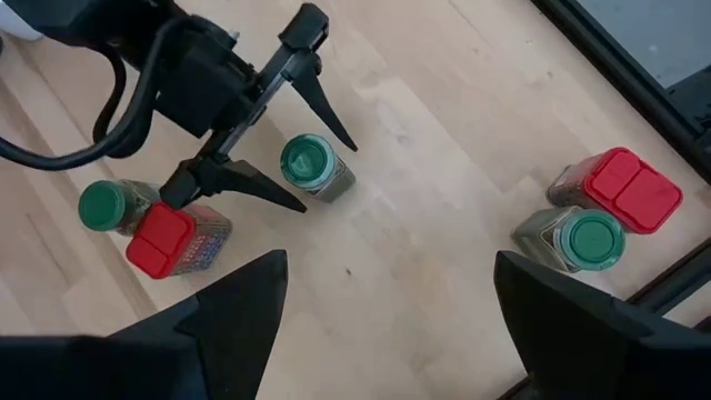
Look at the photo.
Question: How much left-right adjustment before the fingers are lined up with the green lid at pixel 591,238?
(A) 15.9cm to the left (B) 15.9cm to the right
Answer: B

Question: Is the green-lidded jar at pixel 314,170 less than 10cm from the gripper's fingertips?
(A) No (B) Yes
Answer: A

Question: Robot, how far forward along the gripper's pointing direction is the green lid at pixel 591,238 from your fingertips?
(A) 8.9cm (B) 5.8cm (C) 13.7cm
Answer: C

